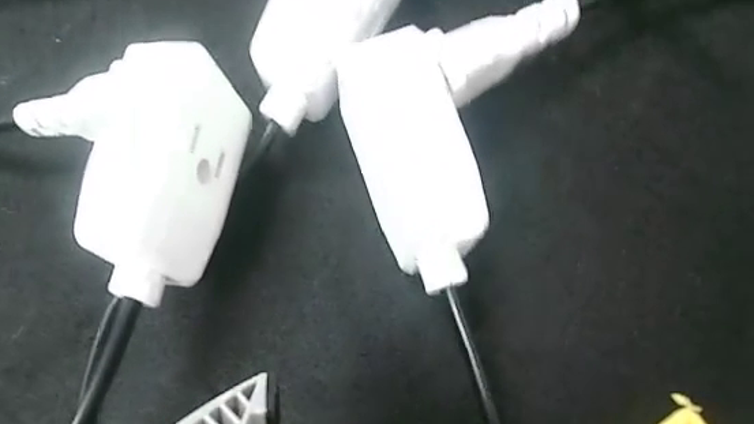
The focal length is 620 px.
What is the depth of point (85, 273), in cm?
16.8
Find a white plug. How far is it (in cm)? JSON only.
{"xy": [164, 119], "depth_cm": 13.2}
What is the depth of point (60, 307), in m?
0.168
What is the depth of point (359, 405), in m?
0.153
